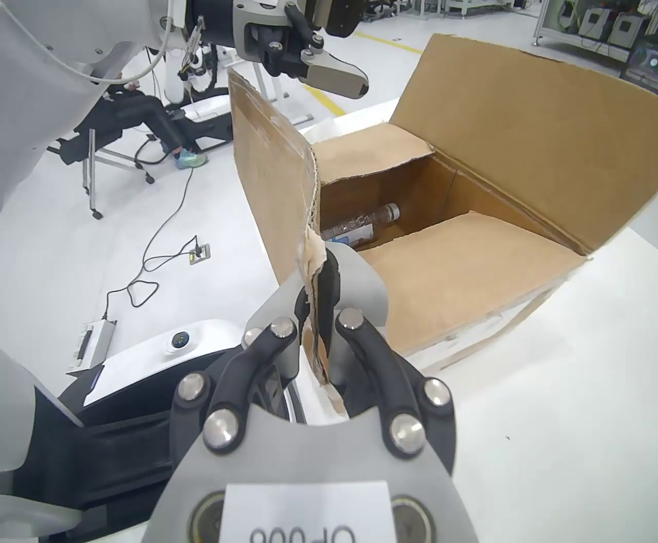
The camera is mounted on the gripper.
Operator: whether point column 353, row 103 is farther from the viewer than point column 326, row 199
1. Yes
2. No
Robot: 1
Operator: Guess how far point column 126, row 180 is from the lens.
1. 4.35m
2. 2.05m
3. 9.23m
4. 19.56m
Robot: 2
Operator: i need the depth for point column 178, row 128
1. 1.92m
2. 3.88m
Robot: 1
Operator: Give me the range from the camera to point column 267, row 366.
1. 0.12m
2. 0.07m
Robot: 2
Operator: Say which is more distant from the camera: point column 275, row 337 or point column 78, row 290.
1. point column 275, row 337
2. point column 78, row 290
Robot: 2
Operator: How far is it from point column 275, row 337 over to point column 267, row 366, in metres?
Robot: 0.01m.
